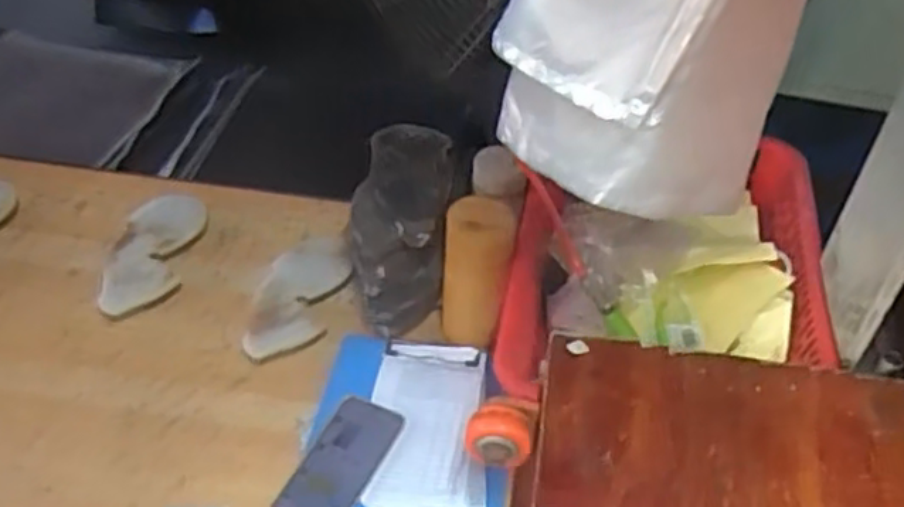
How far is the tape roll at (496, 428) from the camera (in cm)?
83.2
